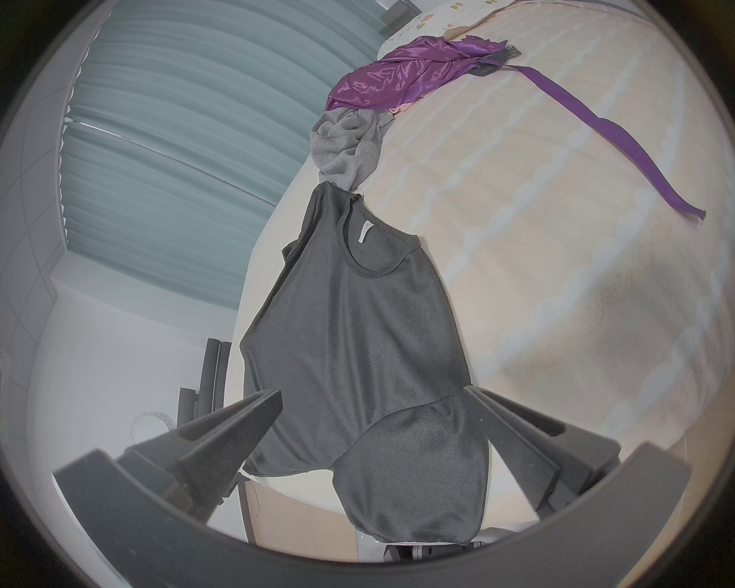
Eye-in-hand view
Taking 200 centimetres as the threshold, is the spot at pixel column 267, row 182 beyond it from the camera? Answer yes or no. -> No
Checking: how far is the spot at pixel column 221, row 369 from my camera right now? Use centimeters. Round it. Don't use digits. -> One hundred eighty centimetres
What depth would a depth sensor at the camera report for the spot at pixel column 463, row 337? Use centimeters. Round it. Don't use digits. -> Fourteen centimetres
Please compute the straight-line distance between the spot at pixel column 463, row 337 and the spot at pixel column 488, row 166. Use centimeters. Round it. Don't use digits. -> Sixteen centimetres
